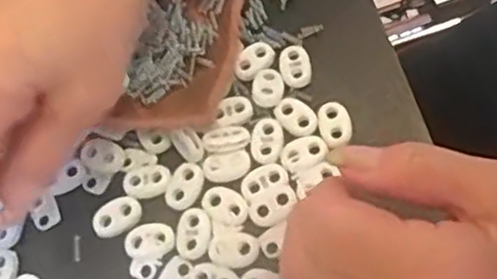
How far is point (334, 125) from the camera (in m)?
0.30
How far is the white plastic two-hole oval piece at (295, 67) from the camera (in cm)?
32.4
